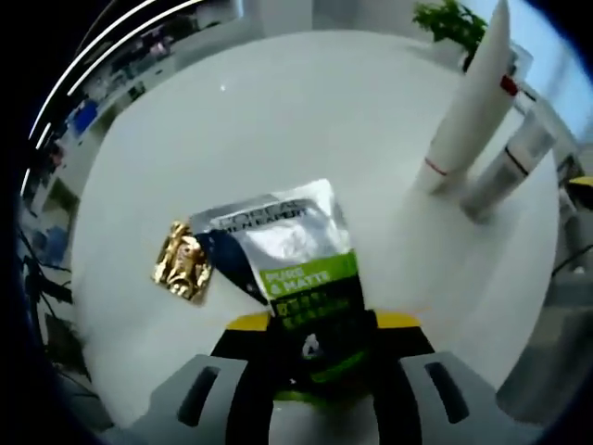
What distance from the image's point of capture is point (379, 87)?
257 millimetres

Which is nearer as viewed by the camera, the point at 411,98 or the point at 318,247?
the point at 318,247

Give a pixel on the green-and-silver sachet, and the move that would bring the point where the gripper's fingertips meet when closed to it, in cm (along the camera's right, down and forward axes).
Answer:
(283, 255), offset (-1.8, -3.3, -0.3)

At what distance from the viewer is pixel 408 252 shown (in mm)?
140

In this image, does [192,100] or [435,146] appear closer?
[435,146]

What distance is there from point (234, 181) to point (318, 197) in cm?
8.4

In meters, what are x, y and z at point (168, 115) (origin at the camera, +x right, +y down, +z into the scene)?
(-0.295, -0.226, 0.261)

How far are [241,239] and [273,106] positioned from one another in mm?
202

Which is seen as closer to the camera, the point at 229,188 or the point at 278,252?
the point at 278,252

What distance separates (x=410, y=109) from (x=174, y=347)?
394 millimetres

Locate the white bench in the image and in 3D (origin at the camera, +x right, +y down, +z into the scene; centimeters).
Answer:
(278, 112), at (-4.8, -14.9, 22.0)

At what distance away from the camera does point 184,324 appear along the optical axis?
0.12m

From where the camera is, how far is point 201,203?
0.537ft

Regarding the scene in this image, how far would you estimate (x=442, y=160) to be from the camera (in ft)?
0.40

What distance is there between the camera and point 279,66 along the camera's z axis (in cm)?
31.3

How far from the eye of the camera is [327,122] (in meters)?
0.21

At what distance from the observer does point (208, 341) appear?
0.11m

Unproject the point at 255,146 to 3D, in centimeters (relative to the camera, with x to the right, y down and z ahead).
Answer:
(-6.4, -8.7, 19.2)

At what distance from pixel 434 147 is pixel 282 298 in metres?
0.15

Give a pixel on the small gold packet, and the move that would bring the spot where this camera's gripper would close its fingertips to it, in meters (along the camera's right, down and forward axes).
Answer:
(182, 260), offset (-0.110, -0.023, 0.014)
